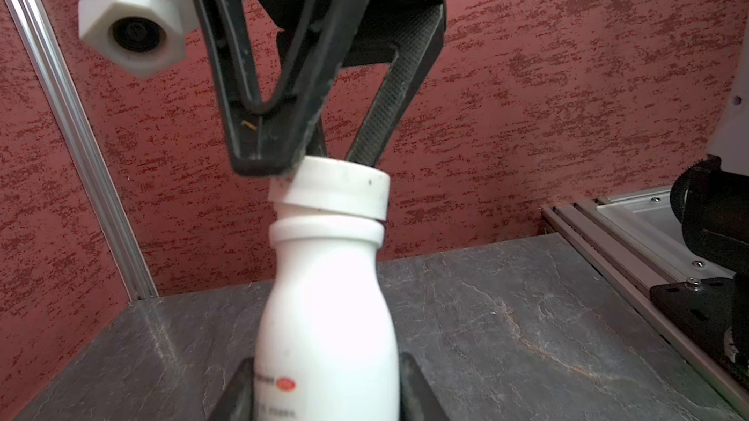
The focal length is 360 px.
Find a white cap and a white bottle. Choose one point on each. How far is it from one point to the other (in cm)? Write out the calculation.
White cap: pixel (330, 184), depth ≈ 8.4 cm
White bottle: pixel (327, 381), depth ≈ 7.1 cm
Offset across the image ≈ 3.6 cm
Depth offset = 8.4 - 7.1 = 1.3 cm
Total distance = √(offset across the image² + depth offset²) = √(3.6² + 1.3²) = 3.8 cm
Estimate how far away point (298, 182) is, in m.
0.09
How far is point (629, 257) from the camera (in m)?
0.42
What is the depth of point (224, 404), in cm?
7.6
